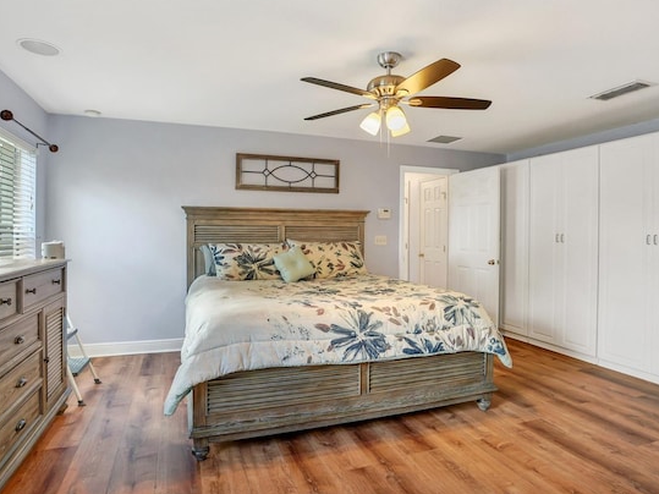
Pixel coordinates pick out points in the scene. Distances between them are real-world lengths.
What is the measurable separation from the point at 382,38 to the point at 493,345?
2.02 metres

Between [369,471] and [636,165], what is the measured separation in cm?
325

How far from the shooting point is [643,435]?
2.36m

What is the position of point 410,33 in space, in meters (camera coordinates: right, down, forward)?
(0.45, -1.19, 2.27)

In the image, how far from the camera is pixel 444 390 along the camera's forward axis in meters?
2.67

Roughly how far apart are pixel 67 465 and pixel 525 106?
4.07 meters

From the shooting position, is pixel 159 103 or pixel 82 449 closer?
pixel 82 449

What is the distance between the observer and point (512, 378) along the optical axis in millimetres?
3336

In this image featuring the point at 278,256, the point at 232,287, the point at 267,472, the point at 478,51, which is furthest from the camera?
the point at 278,256

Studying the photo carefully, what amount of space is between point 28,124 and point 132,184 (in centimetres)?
93

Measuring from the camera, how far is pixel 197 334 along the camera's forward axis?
85.4 inches

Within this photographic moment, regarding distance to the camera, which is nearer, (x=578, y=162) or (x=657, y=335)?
(x=657, y=335)

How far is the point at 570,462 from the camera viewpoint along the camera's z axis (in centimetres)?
208

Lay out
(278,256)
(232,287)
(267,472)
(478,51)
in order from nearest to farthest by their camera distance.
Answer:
(267,472) → (478,51) → (232,287) → (278,256)

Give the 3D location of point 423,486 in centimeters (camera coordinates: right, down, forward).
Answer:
(45, 113, 191)

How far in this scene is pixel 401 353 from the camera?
2.48 m

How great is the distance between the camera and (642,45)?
7.81 feet

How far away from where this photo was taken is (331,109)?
3.65 meters

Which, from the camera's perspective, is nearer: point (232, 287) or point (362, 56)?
point (362, 56)

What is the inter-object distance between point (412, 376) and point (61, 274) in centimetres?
233

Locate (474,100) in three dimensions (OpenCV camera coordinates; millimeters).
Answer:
(881, -884, 2463)

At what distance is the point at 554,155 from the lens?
13.3 ft

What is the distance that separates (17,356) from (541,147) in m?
5.40
